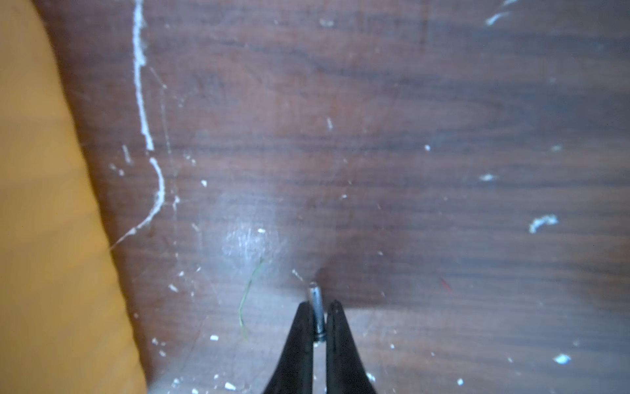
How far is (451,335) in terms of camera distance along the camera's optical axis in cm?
10.3

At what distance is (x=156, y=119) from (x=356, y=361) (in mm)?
100

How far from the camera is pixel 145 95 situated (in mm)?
77

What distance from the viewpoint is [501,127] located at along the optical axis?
74mm

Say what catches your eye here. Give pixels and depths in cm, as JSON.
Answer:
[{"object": "screw", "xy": [315, 292], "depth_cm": 9.9}]

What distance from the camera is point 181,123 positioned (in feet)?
0.26

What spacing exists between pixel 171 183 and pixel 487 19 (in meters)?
0.12

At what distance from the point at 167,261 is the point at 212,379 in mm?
73

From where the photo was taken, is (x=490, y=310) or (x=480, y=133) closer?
(x=480, y=133)

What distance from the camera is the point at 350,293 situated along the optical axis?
0.324 ft

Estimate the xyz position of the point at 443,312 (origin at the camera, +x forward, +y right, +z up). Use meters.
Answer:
(0.099, 0.058, -0.050)

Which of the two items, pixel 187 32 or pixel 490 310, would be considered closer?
pixel 187 32

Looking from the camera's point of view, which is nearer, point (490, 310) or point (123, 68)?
point (123, 68)

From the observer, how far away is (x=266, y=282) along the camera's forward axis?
0.10 meters

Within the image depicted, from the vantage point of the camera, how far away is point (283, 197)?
0.282 feet

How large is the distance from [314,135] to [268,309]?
78mm

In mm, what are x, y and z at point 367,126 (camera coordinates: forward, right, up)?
(76, 18, 22)

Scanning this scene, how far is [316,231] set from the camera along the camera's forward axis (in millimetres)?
90
